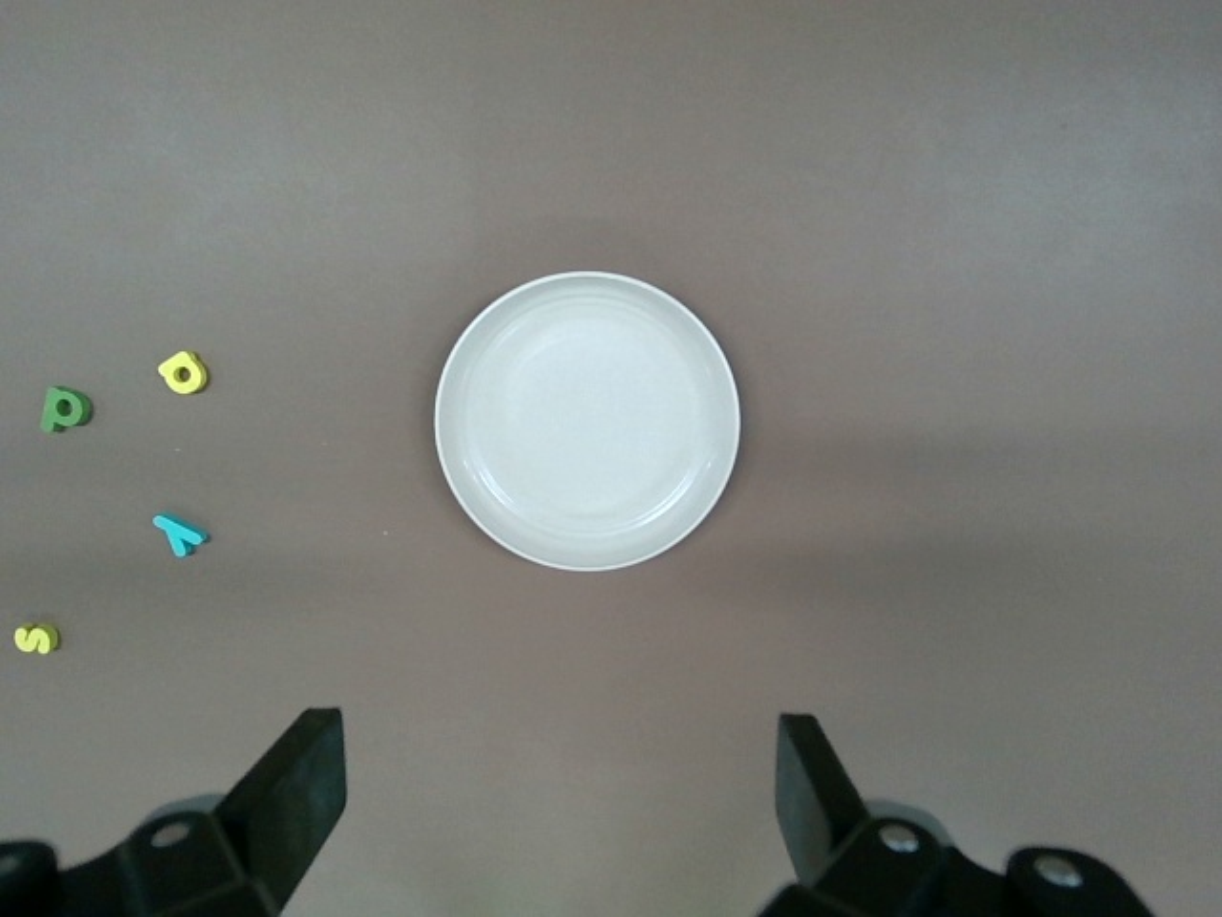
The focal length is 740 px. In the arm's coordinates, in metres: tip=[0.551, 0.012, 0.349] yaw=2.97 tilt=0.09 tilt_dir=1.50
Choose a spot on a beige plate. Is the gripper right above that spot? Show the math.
Beige plate: pixel (585, 419)
Spot straight below the gripper: (590, 446)
Offset right in the picture ≈ -0.003 m
Offset up in the picture ≈ 0.019 m
Picture right, in the arm's axes = (cos(yaw), sin(yaw)) = (cos(2.97), sin(2.97)) = (-0.985, 0.171)
Picture up, in the arm's axes = (-sin(yaw), cos(yaw)) = (-0.171, -0.985)
Move = offset right × picture right + offset up × picture up = -0.003 × (-0.985, 0.171) + 0.019 × (-0.171, -0.985) = (0.000, -0.019) m
Target = tip + move = (0.551, 0.012) + (0.000, -0.019) = (0.551, -0.007) m
Length of the move = √(0.000² + (-0.019)²) = 0.019 m
Lined up (within 0.02 m)? 0.019 < 0.02, so yes
